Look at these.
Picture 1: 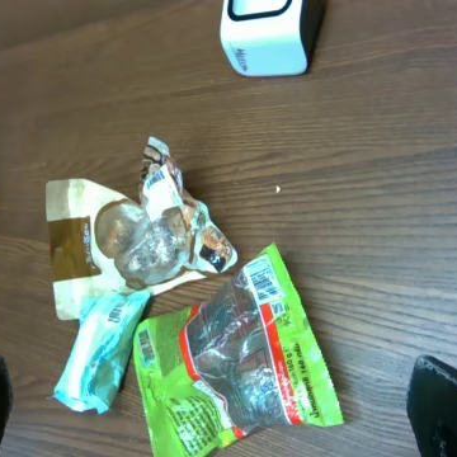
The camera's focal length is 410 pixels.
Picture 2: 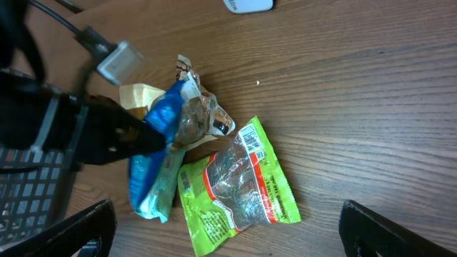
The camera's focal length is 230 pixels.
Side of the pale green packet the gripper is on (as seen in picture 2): left
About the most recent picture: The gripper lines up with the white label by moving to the right.
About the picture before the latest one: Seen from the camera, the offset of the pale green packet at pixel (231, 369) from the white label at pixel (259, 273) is 2.5 centimeters left, 7.4 centimeters down and 2.3 centimeters back.
